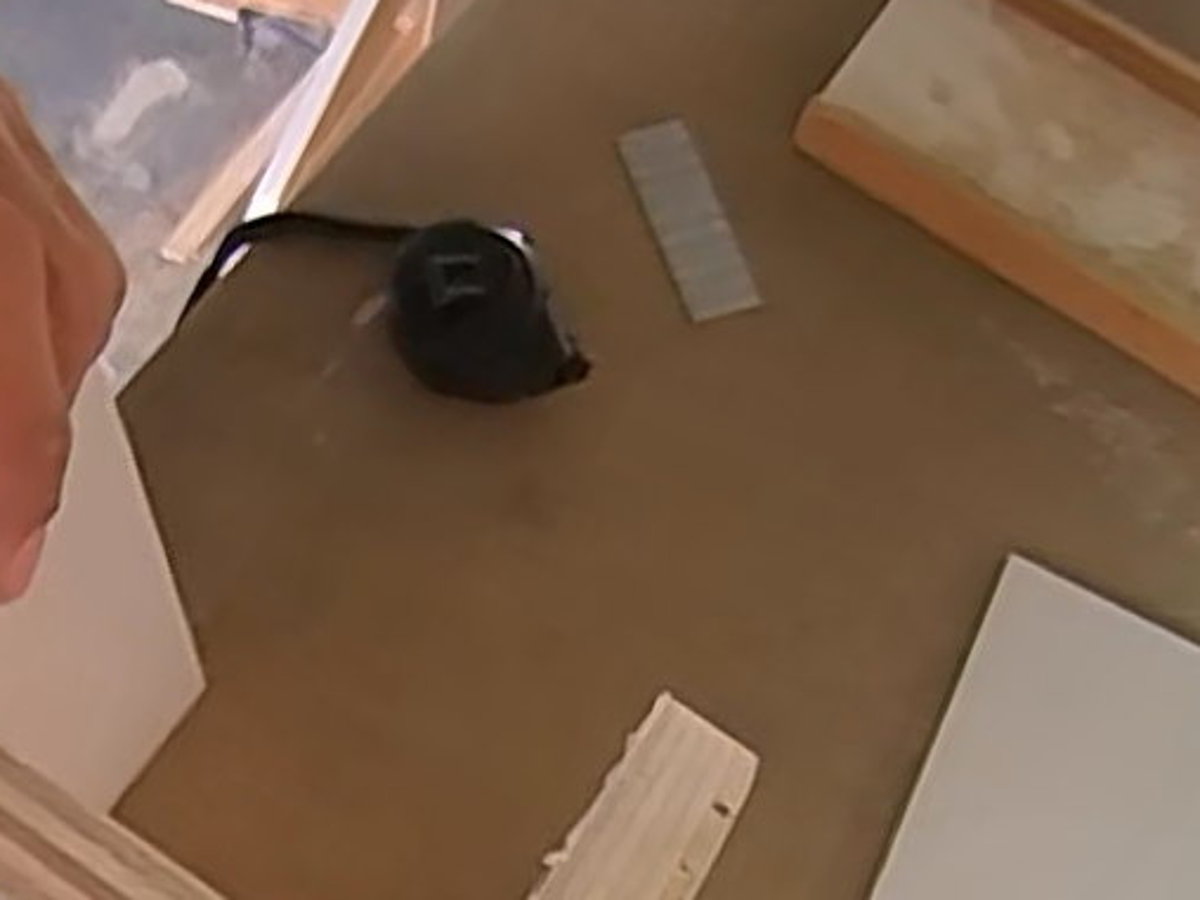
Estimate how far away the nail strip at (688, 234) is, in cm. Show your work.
Endpoints: (648, 125), (729, 316)
True span ≈ 8.0 cm
Span in pixels = sqrt((729 - 648)^2 + (316 - 125)^2) = 207 px
Focal length ≈ 1630 px
Distance from the camera = focal length * true span / span in pixels = 1630 * 8.0 / 207 = 63.0 cm
